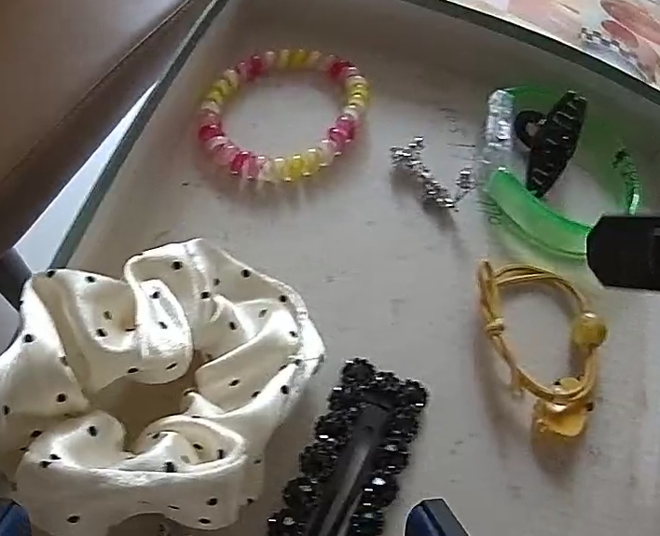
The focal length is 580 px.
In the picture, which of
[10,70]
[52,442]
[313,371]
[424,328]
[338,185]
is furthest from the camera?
[10,70]

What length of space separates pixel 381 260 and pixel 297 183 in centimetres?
4.1

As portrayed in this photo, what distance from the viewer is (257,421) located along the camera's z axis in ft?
0.450

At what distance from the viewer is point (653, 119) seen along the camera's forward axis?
0.231 m

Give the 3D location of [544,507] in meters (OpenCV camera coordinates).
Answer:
(0.071, 0.071, 0.161)

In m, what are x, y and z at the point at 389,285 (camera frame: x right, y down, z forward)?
(0.020, 0.006, 0.190)

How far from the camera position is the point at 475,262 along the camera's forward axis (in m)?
0.199

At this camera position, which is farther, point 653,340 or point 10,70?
point 10,70

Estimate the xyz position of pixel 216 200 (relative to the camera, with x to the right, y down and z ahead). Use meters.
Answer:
(-0.039, -0.024, 0.199)

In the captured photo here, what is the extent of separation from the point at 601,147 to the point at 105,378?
0.220 meters

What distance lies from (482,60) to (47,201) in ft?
1.026

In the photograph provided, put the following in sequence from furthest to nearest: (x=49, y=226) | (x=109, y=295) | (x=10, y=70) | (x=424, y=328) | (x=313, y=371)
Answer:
(x=49, y=226)
(x=10, y=70)
(x=424, y=328)
(x=313, y=371)
(x=109, y=295)

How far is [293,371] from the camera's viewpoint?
0.149 meters

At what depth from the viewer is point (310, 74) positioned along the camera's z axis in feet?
0.769

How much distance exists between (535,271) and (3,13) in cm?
49.1

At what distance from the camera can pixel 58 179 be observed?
38.5 cm

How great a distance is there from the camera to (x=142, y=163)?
0.179 metres

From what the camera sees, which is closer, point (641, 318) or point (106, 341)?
point (106, 341)

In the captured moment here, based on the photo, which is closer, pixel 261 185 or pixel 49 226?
pixel 261 185

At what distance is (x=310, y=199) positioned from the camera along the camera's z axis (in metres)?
0.203

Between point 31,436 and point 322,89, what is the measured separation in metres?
0.175

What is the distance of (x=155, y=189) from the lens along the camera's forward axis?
7.46 inches

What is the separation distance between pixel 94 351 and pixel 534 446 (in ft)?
0.441
